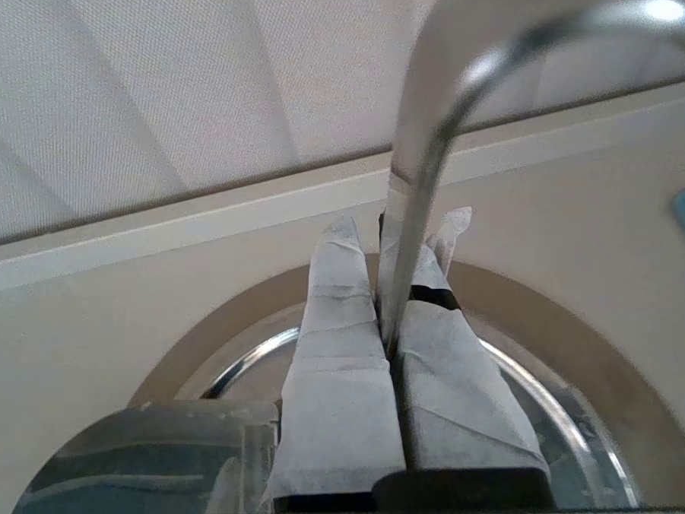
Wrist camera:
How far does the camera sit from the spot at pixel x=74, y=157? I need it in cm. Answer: Estimated at 29.4 centimetres.
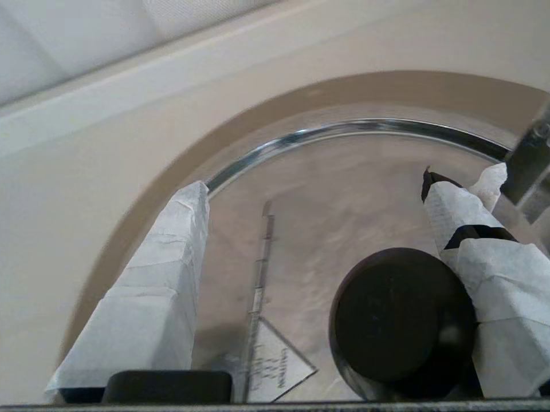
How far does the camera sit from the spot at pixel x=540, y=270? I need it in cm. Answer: Estimated at 7.8 centimetres.
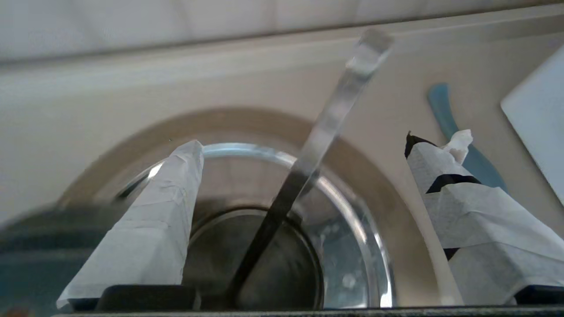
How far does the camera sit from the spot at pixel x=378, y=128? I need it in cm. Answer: Estimated at 28.4 centimetres.
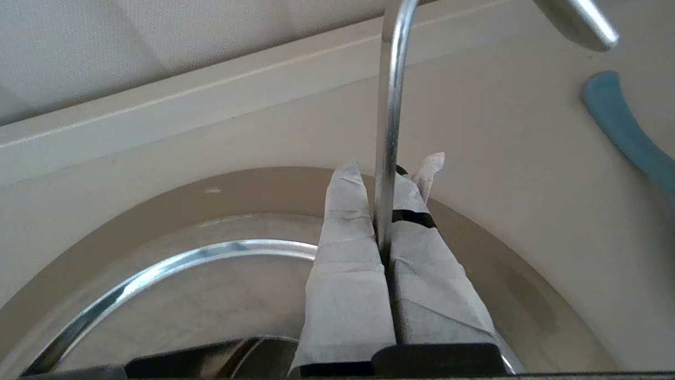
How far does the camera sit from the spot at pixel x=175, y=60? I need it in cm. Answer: Estimated at 20.8 centimetres.
